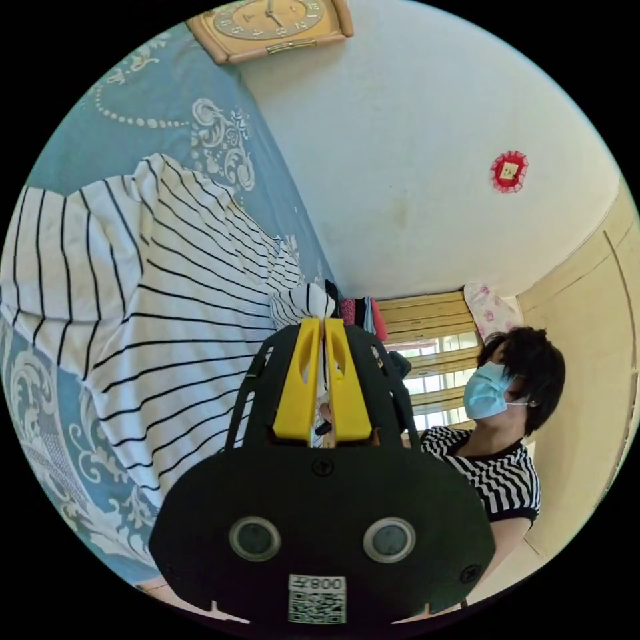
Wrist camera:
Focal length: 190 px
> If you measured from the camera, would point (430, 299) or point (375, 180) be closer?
point (375, 180)
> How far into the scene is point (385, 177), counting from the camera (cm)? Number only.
68.1
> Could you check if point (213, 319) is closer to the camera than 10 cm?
no
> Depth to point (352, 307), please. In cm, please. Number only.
162.9
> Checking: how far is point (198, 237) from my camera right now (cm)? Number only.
21.5
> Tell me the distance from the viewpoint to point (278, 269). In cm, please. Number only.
48.9
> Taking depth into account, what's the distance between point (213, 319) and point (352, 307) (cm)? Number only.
145.8
